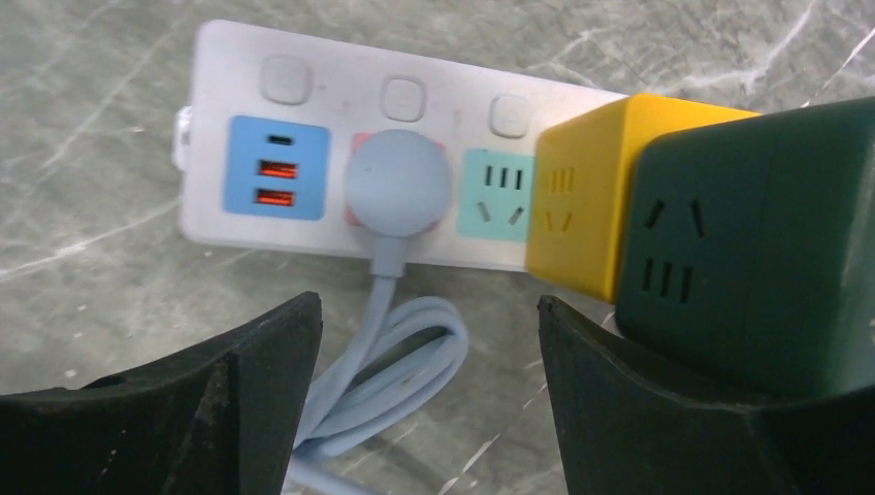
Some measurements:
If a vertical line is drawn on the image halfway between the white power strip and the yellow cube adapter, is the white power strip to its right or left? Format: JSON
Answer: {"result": "left"}
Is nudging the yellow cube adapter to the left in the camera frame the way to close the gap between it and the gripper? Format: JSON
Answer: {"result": "yes"}
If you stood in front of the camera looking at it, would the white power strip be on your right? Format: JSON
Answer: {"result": "yes"}
